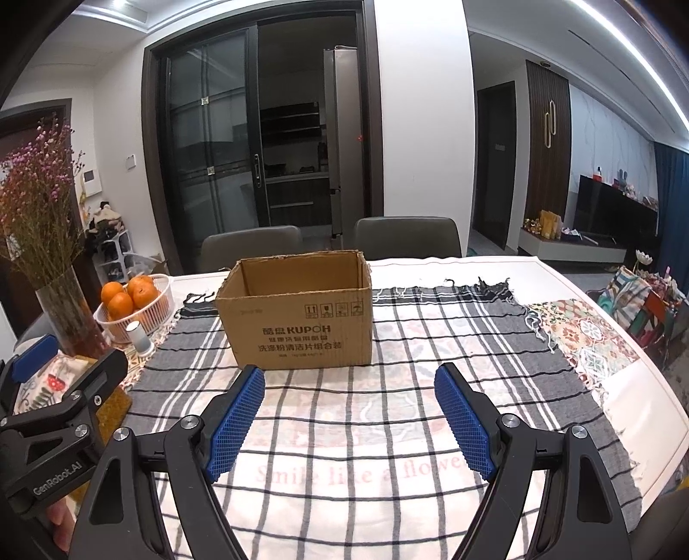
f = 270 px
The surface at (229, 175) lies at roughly 147.9 centimetres from the camera.
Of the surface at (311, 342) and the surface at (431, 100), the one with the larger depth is the surface at (431, 100).
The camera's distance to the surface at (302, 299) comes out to 36.2 centimetres.
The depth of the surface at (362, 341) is 40.9 centimetres.
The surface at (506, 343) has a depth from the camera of 45.7 centimetres.
